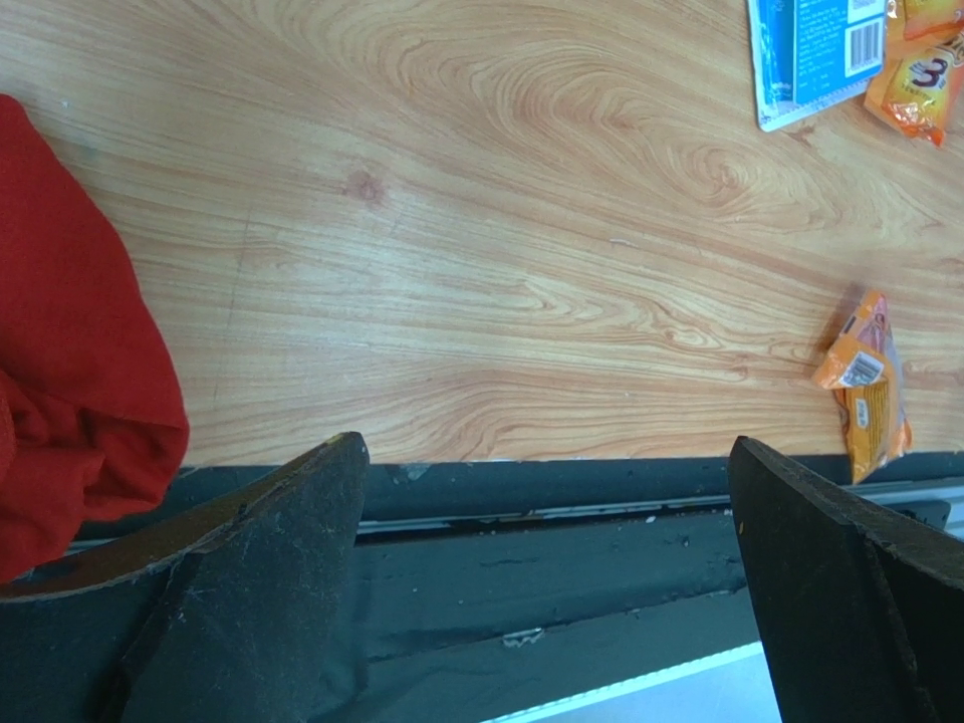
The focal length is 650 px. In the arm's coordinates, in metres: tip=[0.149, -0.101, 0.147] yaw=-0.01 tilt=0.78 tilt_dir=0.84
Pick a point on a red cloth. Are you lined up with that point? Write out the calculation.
Red cloth: pixel (5, 331)
Where the gripper would land, going straight down: (355, 320)
Error right in the picture ~ -0.106 m
Error up in the picture ~ 0.017 m
Picture right, in the arm's axes = (cos(yaw), sin(yaw)) = (cos(-0.01), sin(-0.01)) = (1.000, -0.010)
Picture up, in the arm's axes = (-sin(yaw), cos(yaw)) = (0.010, 1.000)
Move = error right * picture right + error up * picture up = -0.106 * (1.000, -0.010) + 0.017 * (0.010, 1.000) = (-0.106, 0.018) m
Target = tip + move = (0.149, -0.101) + (-0.106, 0.018) = (0.043, -0.083) m
Distance to move = sqrt((-0.106)**2 + 0.018**2) = 0.108 m
Lined up (within 0.02 m)? 0.108 >= 0.02, so no
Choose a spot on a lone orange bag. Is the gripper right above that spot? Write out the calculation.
Lone orange bag: pixel (866, 385)
Where the gripper would land, going straight down: (355, 320)
Error right in the picture ~ 0.328 m
Error up in the picture ~ -0.081 m
Picture right, in the arm's axes = (cos(yaw), sin(yaw)) = (cos(-0.01), sin(-0.01)) = (1.000, -0.010)
Picture up, in the arm's axes = (-sin(yaw), cos(yaw)) = (0.010, 1.000)
Move = error right * picture right + error up * picture up = 0.328 * (1.000, -0.010) + (-0.081) * (0.010, 1.000) = (0.327, -0.084) m
Target = tip + move = (0.149, -0.101) + (0.327, -0.084) = (0.476, -0.185) m
Distance to move = sqrt(0.327**2 + (-0.084)**2) = 0.338 m
Lined up (within 0.02 m)? 0.338 >= 0.02, so no
